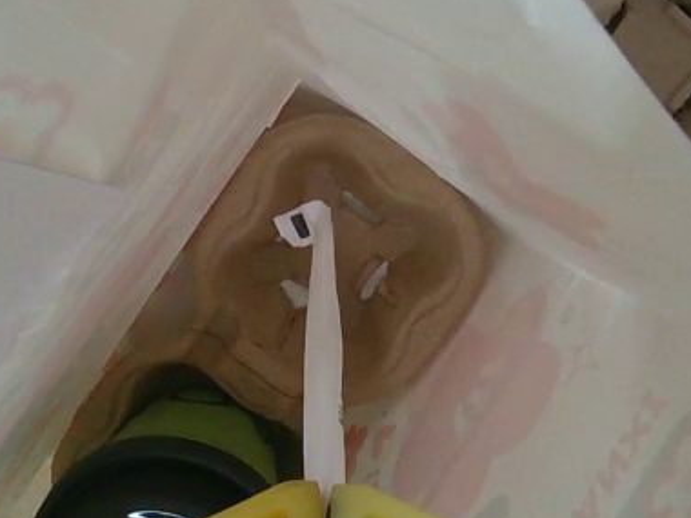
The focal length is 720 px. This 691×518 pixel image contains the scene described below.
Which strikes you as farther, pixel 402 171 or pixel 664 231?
pixel 402 171

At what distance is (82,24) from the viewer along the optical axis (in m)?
0.072

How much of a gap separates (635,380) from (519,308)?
9.0 centimetres

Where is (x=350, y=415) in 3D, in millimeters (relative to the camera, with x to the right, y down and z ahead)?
(2, 73, 334)

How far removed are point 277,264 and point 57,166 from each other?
0.220m

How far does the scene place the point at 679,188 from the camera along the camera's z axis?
69 millimetres

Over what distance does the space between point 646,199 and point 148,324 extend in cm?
24.9

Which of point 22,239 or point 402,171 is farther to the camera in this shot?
point 402,171

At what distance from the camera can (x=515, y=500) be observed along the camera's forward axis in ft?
0.601

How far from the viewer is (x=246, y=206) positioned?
281 millimetres

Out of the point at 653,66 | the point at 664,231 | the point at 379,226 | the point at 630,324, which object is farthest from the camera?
the point at 379,226

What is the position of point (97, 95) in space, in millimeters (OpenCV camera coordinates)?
(-30, -19, 83)

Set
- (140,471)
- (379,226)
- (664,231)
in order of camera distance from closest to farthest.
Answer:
(664,231) → (140,471) → (379,226)

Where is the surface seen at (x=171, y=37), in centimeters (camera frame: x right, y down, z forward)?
(-2.2, -2.8, 9.0)

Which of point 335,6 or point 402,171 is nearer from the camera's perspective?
point 335,6

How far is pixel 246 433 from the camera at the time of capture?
10.67 inches

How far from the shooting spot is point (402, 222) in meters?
0.305

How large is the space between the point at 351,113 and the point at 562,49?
225 millimetres

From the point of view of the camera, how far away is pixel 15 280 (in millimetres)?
97

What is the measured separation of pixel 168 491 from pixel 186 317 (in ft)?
0.307

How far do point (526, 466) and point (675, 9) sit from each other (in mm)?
191

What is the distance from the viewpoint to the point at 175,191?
0.179 m

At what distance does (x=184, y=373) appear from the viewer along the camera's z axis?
29.8 centimetres
